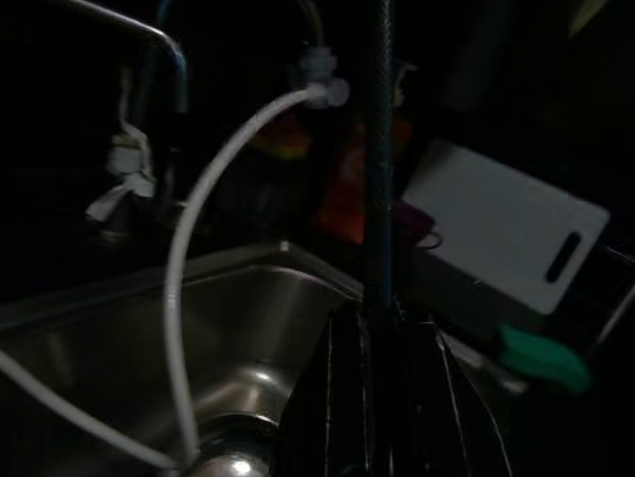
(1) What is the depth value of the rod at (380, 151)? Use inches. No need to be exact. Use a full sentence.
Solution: Looking through the camera, the rod at (380, 151) is about 4 inches away.
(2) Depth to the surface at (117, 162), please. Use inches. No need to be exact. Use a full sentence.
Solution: As far as I can tell, the surface at (117, 162) is 19 inches from the camera.
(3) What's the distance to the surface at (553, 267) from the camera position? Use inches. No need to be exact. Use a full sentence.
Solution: Relative to the camera, the surface at (553, 267) sits at a depth of 31 inches.
